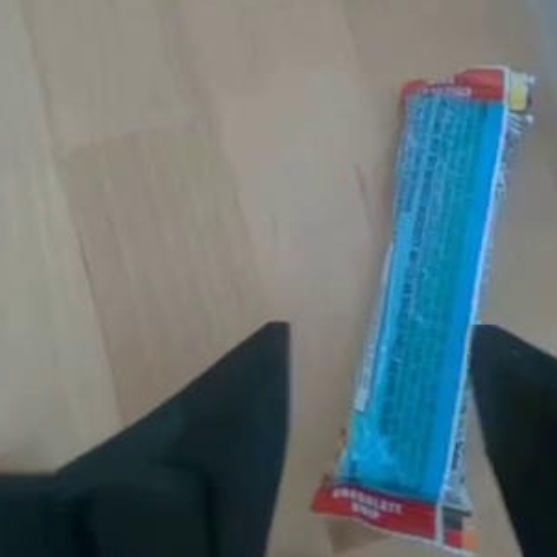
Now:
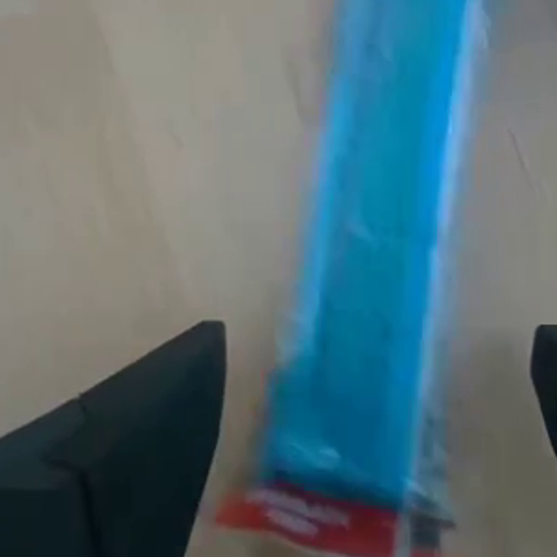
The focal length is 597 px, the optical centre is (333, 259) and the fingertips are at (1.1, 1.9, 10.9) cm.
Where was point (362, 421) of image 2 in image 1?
[412, 442]
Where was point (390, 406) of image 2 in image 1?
[432, 433]
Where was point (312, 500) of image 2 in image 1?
[377, 496]
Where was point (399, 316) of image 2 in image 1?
[442, 375]
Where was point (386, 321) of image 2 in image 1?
[433, 378]
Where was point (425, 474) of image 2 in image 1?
[453, 480]
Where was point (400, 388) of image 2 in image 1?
[440, 420]
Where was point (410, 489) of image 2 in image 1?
[444, 490]
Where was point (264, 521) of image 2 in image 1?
[349, 510]
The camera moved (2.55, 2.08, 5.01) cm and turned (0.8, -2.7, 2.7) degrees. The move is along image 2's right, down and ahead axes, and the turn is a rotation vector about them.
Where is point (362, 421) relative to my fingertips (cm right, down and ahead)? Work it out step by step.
Match in image 1: (412, 442)
Lens distortion: small
With the camera's turn undone = (412, 442) rotated by (-0.8, 2.7, -2.7) degrees = (450, 448)
Shift in x = 450 - 362 = 88 px
Pixels from centre = 450 - 333 = 117 px
Depth = (focal length * move right - pixels from centre * move ahead) / shift = (597 * 2.55 - 117 * 5.01) / 88 = (1522.35 - 586.17) / 88 = 936.18 / 88 = 10.6 cm
Right of the camera = (x - centre x) * depth / focal length = (362 - 333) * 10.6 / 597 = 0.5 cm
Down from the camera = (y - centre y) * depth / focal length = (421 - 259) * 10.6 / 597 = 2.9 cm
Offset = (right, down, depth) - fingertips = (0.5, 2.9, 10.6) - (1.1, 1.9, 10.9) = (-0.6, 1.0, -0.3) cm
Would the fingertips close on that exact spot? yes
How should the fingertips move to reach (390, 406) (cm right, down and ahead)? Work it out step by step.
Match in image 1: (432, 433)
Lens distortion: small
With the camera's turn undone = (432, 433) rotated by (-0.8, 2.7, -2.7) degrees = (470, 438)
Shift in x = 470 - 390 = 80 px
Pixels from centre = 470 - 333 = 137 px
Depth = (focal length * move right - pixels from centre * move ahead) / shift = (597 * 2.55 - 137 * 5.01) / 80 = (1522.35 - 686.37) / 80 = 835.98 / 80 = 10.4 cm
Right of the camera = (x - centre x) * depth / focal length = (390 - 333) * 10.4 / 597 = 1.0 cm
Down from the camera = (y - centre y) * depth / focal length = (406 - 259) * 10.4 / 597 = 2.6 cm
Offset = (right, down, depth) - fingertips = (1.0, 2.6, 10.4) - (1.1, 1.9, 10.9) = (-0.1, 0.7, -0.5) cm
Would the fingertips close on that exact spot? yes
